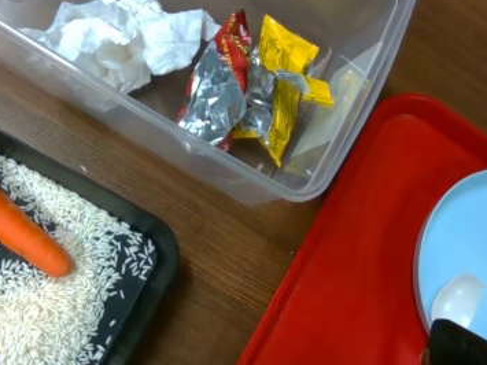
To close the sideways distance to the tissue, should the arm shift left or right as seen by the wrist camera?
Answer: left
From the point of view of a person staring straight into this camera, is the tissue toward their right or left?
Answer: right
